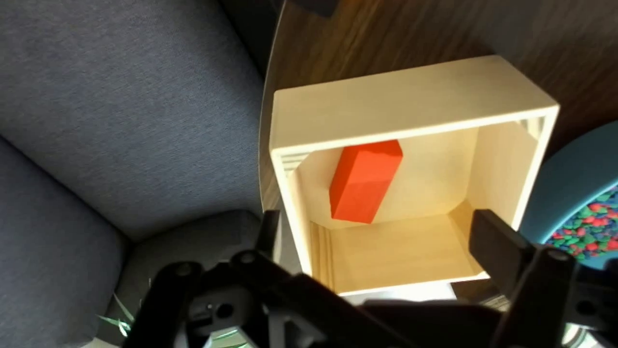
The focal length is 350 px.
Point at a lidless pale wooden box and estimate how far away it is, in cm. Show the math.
Pixel: (466, 114)
Endpoints: (282, 199), (542, 157)
Size in the image = sqrt((542 - 282)^2 + (199 - 157)^2) = 263 px
True size: about 13.1 cm
Distance from the camera = focal length * true size / size in the image = 350 * 13.1 / 263 = 17.4 cm
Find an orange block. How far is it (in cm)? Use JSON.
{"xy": [370, 161], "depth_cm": 20.8}
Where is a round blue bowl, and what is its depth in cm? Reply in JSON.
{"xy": [578, 174], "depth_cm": 20.7}
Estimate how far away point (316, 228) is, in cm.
27.7
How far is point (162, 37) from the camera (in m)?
0.781
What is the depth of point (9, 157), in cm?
91.4
